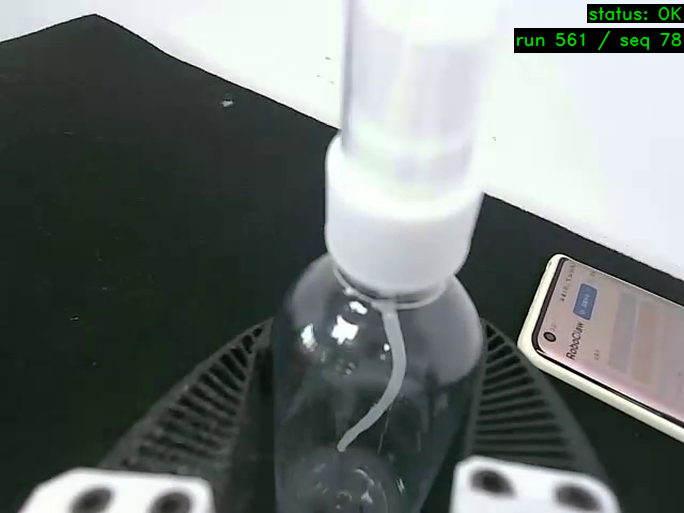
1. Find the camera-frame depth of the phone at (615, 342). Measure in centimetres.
20.5
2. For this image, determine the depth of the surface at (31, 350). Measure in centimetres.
17.6
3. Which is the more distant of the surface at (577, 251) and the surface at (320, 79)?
surface at (320, 79)
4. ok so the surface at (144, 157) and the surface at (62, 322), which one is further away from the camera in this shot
surface at (144, 157)
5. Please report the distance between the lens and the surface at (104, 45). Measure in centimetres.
36.1
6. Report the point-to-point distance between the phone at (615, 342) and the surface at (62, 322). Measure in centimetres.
22.3
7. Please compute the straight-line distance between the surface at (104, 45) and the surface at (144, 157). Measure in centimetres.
15.1
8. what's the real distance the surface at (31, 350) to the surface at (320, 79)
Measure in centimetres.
26.0
